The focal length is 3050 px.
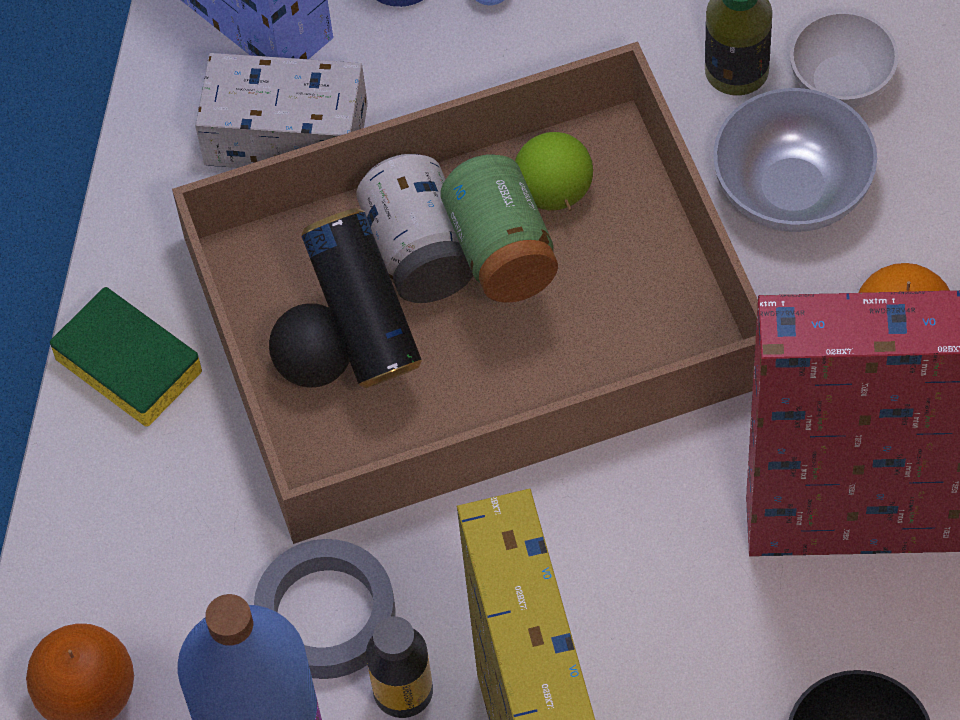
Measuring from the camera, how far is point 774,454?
7.236 feet

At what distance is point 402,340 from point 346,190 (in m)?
0.208

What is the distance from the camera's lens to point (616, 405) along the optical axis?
236.6 centimetres

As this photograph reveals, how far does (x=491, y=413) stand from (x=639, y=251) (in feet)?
0.625

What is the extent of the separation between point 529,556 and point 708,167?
1.929 feet

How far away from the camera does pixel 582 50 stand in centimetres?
259.5

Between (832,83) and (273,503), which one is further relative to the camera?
(832,83)

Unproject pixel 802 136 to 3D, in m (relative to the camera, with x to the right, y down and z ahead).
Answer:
(0.267, -0.185, 2.528)

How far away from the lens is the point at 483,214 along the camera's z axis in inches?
93.64

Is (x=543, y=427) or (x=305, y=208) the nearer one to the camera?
(x=543, y=427)

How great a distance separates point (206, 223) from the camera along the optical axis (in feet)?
8.207

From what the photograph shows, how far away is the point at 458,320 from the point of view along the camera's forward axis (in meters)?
2.466

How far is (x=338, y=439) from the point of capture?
95.16 inches

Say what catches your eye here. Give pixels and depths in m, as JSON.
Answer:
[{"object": "can", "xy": [361, 297], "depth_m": 2.366}]

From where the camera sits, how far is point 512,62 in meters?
2.592

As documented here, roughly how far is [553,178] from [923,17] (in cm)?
37.3

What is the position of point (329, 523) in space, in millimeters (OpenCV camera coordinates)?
(-117, 127, 2368)

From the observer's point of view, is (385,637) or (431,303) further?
(431,303)
